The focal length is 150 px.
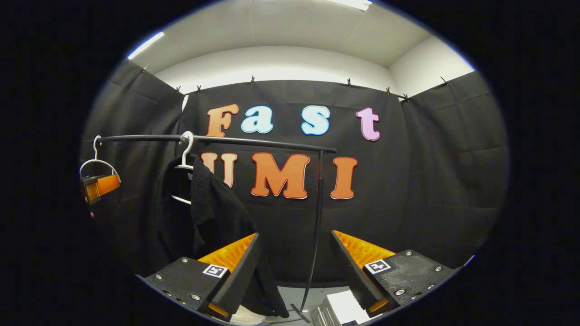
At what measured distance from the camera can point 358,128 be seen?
37.99 inches

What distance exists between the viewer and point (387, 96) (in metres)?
0.969

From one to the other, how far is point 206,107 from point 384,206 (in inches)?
70.97

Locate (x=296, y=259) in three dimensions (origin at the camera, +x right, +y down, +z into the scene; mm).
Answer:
(38, 823, 907)

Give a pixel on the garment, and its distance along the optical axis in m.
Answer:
(212, 212), 0.243 m

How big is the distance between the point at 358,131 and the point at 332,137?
0.711ft

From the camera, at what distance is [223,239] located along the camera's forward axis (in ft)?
0.800

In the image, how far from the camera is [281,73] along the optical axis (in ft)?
3.664

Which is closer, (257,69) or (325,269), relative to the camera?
(325,269)

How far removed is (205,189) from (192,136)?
183mm

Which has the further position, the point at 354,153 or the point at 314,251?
the point at 354,153

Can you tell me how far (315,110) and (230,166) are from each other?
2.606 feet

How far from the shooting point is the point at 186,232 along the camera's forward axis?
1.050ft

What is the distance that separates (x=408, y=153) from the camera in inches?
35.35

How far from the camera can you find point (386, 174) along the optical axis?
0.905 meters

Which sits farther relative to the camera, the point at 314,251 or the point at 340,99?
the point at 340,99

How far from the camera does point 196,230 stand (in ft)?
0.699

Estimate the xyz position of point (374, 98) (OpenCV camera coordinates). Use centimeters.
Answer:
(72.5, -67.0, 97.8)
